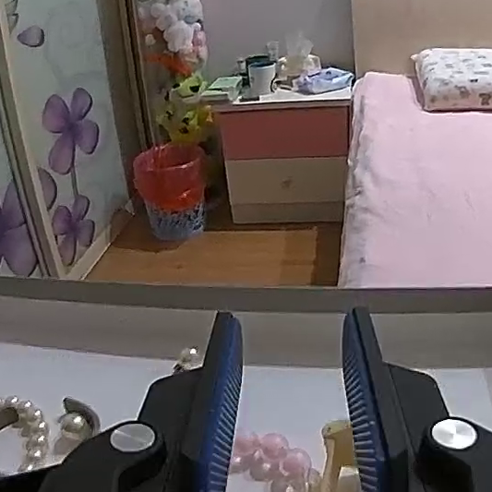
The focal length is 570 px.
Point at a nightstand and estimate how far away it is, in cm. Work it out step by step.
Location: (285, 146)
Endpoints: (282, 89), (284, 221)
Size in the image = √((284 − 282)² + (221 − 89)²) = 132 px
Real size ≈ 46.9 cm
Depth = focal length × real size / size in the image = 570 × 46.9 / 132 = 202.5 cm
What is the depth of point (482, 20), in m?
1.933
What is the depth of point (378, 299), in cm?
28.7
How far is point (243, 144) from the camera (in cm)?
196.0
